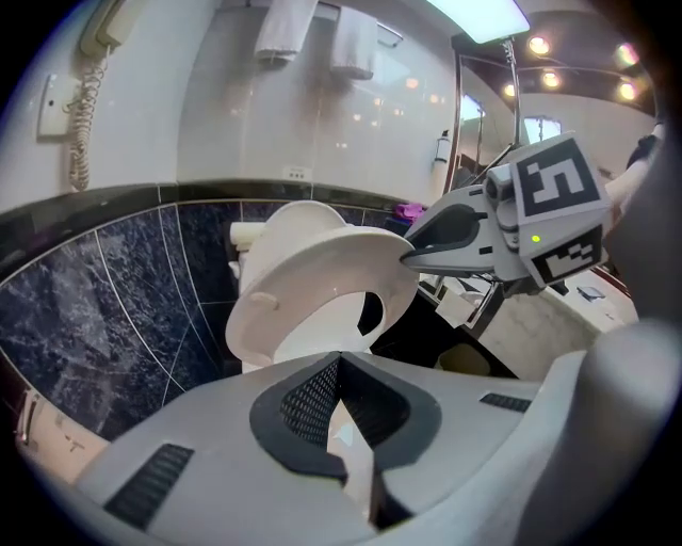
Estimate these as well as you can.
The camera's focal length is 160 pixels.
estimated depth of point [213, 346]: 63.2 cm
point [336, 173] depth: 52.9 cm
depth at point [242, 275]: 35.1 cm
